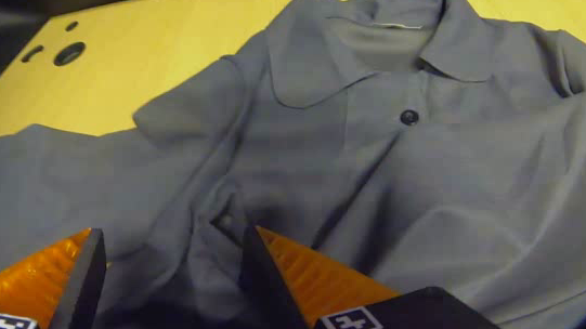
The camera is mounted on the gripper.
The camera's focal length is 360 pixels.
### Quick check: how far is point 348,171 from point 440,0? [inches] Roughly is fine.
9 inches

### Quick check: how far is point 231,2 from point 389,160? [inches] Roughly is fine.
11 inches

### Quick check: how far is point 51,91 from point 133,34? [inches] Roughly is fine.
5 inches

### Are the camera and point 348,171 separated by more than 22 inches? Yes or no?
no

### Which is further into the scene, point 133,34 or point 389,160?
point 133,34

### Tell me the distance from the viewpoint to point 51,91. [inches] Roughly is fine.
13 inches

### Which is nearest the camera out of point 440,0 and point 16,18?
point 440,0

